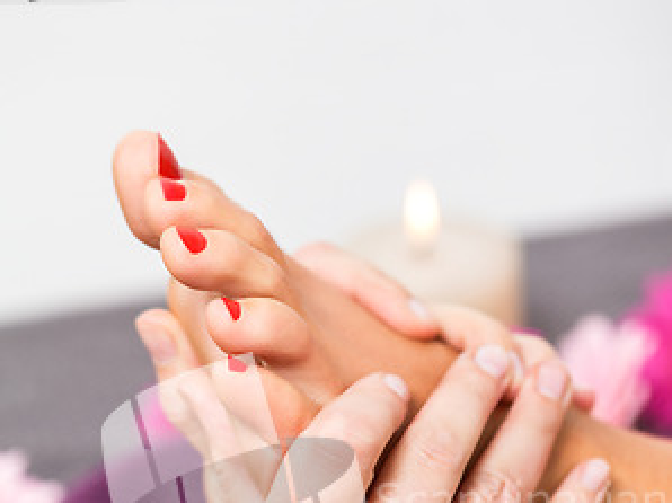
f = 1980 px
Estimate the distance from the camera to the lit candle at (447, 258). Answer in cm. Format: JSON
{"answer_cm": 87.4}
